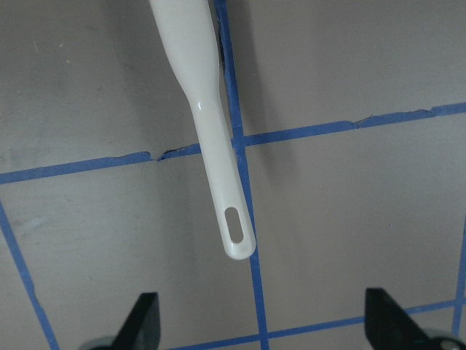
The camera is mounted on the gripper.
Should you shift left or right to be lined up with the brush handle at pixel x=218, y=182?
left
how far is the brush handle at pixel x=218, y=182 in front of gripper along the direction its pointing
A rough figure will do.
9cm
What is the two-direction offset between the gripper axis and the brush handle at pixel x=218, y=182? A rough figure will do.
left: 2cm and up: 4cm
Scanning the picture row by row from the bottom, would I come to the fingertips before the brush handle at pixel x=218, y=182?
yes
